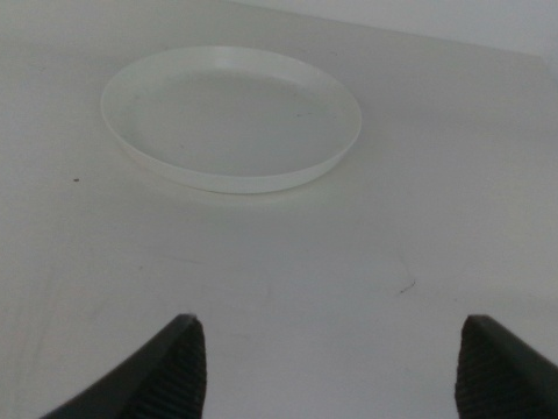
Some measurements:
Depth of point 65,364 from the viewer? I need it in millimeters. Somewhere near 246 mm.
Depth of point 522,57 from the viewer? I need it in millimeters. Somewhere near 561 mm.
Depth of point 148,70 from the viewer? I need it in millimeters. Somewhere near 426 mm.
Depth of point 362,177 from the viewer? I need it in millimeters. Somewhere near 373 mm.
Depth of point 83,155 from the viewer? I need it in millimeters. Somewhere near 358 mm.
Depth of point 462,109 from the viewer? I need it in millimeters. Somewhere near 460 mm.
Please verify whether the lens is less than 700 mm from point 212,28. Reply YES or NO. YES.
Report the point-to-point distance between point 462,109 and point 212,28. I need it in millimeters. The distance is about 254 mm.
